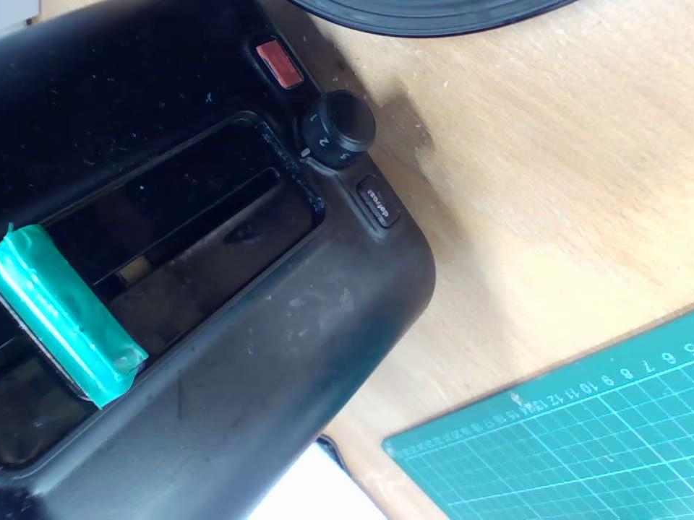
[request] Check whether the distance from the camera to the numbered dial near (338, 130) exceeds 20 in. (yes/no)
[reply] No
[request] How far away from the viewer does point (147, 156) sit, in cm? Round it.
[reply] Approx. 21 cm
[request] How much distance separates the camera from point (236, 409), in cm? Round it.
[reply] Approx. 19 cm
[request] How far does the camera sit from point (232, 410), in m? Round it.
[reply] Approx. 0.19 m
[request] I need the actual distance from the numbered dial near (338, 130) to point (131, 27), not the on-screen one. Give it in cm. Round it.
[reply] Approx. 9 cm
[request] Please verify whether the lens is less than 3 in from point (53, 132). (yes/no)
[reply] No
